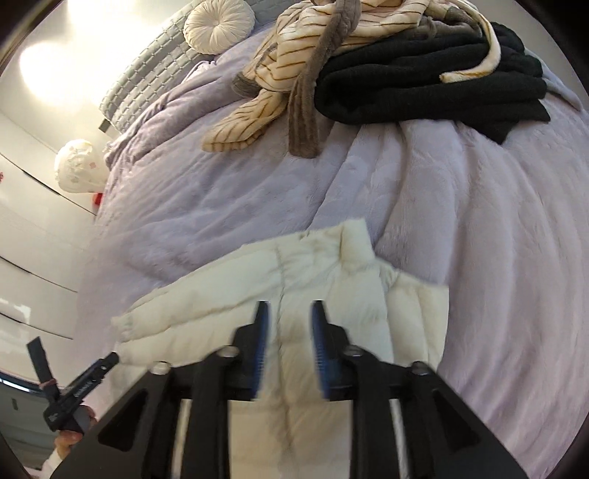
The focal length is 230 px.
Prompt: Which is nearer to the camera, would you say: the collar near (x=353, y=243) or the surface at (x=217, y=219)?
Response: The collar near (x=353, y=243).

